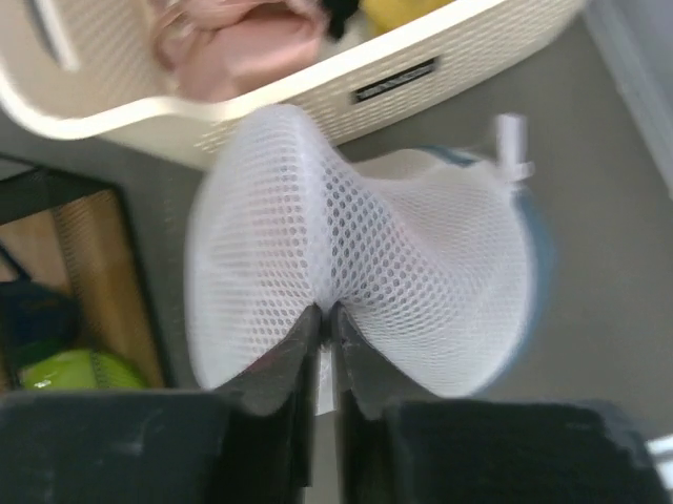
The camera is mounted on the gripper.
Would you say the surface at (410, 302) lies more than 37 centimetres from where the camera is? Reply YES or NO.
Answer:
NO.
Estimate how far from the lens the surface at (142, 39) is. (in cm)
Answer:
35.6
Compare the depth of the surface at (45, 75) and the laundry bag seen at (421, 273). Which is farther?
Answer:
surface at (45, 75)
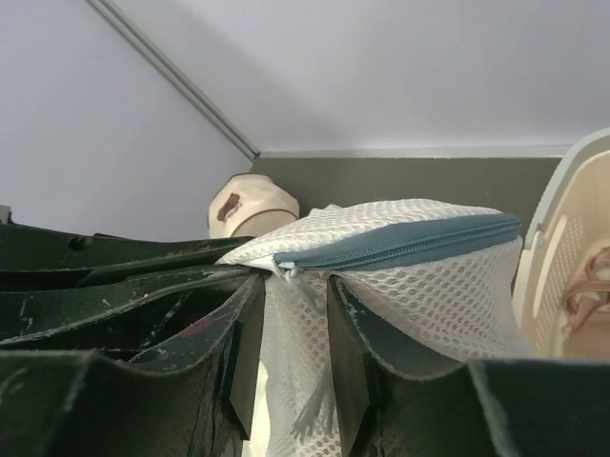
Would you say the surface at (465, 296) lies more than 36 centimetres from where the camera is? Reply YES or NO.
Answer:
NO.
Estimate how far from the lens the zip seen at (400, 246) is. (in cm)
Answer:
13.7
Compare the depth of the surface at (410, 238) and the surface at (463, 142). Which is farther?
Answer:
surface at (463, 142)
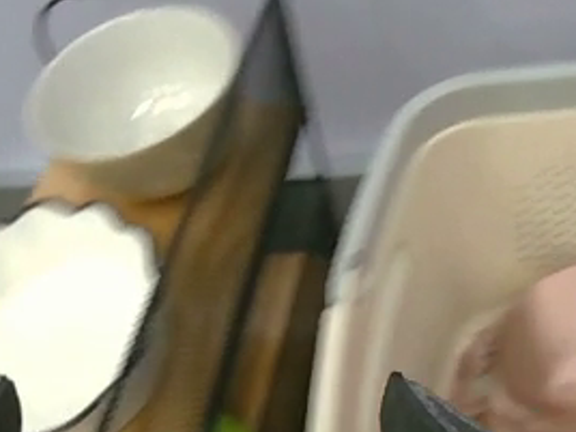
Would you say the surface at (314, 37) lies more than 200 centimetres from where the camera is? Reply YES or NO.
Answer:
NO.
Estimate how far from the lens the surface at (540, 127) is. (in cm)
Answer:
44.1
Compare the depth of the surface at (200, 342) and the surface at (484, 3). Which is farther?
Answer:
surface at (484, 3)
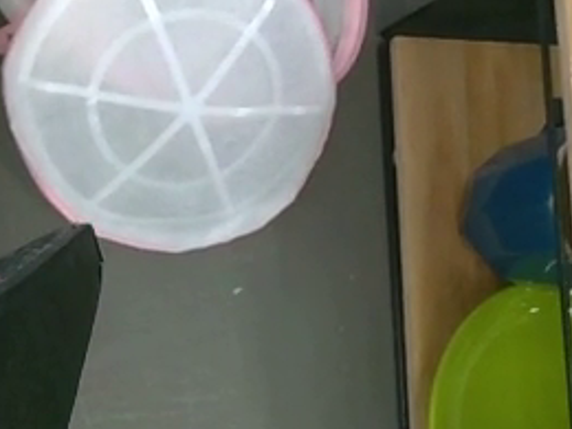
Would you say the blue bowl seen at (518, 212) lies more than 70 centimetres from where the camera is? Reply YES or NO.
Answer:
NO.
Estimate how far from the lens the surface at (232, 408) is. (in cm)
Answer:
44.7
